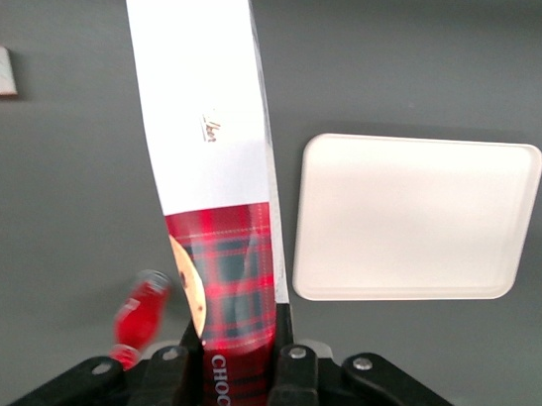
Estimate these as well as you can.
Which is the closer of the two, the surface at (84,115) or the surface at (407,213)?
The surface at (84,115)

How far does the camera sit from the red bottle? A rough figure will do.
491mm

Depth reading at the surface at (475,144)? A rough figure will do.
589mm

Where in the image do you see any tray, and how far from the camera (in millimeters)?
(409,215), 610mm

